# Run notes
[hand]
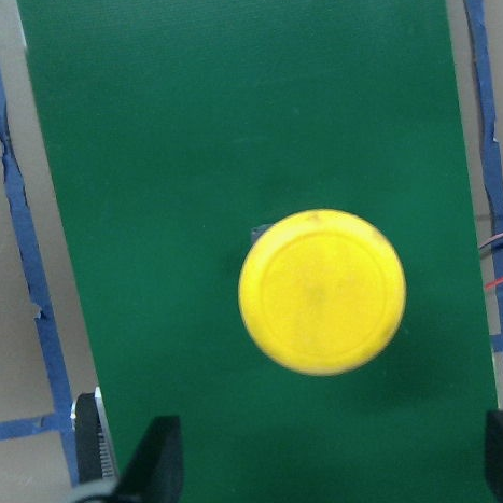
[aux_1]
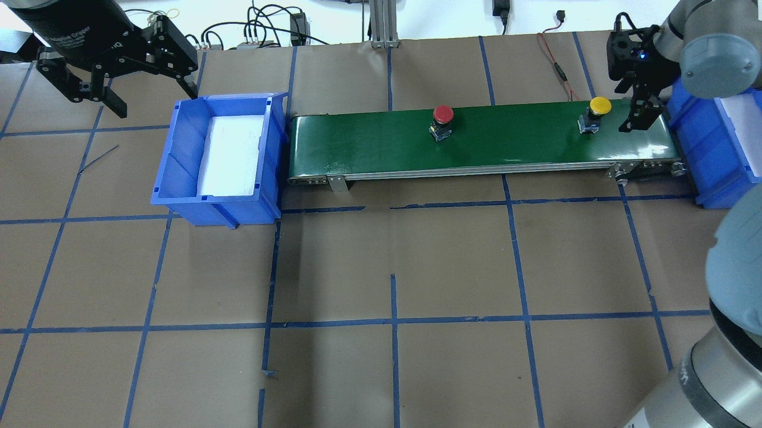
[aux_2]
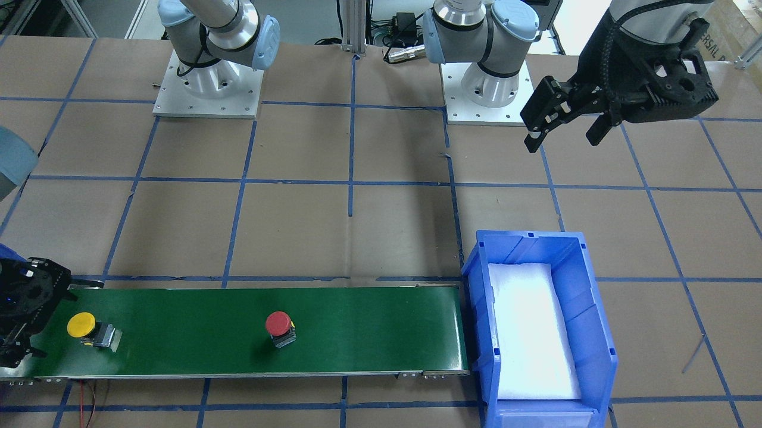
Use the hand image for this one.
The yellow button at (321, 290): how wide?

Best guess: 0.050 metres.

